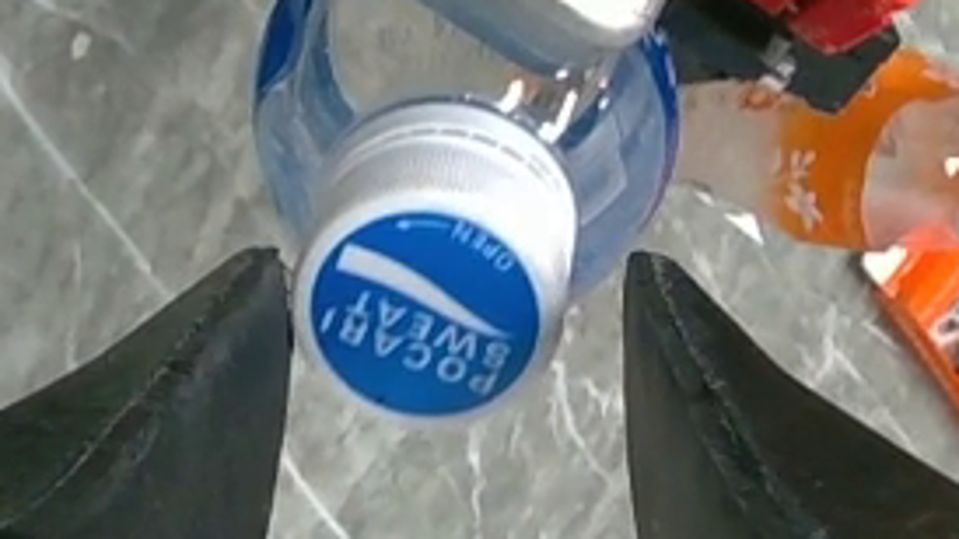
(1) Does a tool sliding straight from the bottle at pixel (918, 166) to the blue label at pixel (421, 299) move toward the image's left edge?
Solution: yes
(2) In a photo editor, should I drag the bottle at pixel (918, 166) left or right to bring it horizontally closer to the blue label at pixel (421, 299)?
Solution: left
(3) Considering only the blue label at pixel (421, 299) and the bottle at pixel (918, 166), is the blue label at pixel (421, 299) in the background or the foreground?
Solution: the foreground
